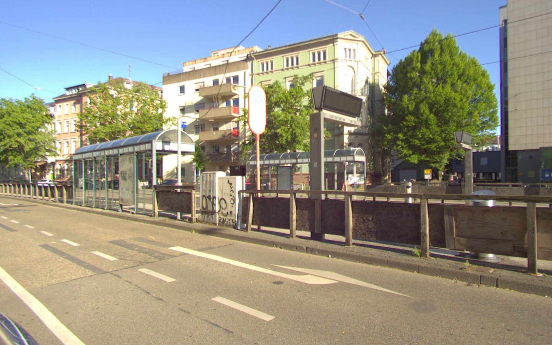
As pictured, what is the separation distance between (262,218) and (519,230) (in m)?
5.07

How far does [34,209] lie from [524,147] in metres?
39.5

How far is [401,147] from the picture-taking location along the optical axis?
29052mm

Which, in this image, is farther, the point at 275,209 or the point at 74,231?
the point at 74,231

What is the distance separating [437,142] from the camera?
99.0 feet

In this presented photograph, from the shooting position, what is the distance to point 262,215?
7.98m

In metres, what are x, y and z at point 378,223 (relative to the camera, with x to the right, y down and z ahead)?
(1.84, 0.90, 5.95)

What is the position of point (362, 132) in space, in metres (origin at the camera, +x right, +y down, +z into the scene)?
(9.01, -4.06, 34.46)

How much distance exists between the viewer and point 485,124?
3260 cm

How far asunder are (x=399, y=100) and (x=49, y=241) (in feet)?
106

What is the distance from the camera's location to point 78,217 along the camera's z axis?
13.1m

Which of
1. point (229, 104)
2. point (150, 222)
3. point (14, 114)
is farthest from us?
point (14, 114)

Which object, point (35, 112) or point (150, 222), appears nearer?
point (150, 222)

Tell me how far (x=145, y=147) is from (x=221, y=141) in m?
30.3

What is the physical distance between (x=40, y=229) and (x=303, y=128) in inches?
897

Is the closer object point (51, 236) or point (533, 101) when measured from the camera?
point (51, 236)

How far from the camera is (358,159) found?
1850cm

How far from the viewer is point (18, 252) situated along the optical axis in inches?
281

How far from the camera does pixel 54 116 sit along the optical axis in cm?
6197

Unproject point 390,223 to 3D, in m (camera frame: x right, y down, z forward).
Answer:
(2.00, 0.86, 5.78)

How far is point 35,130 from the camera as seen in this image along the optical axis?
2219 inches

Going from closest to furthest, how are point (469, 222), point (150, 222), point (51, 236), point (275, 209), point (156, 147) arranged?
point (469, 222), point (275, 209), point (51, 236), point (150, 222), point (156, 147)

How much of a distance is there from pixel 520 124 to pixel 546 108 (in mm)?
2352
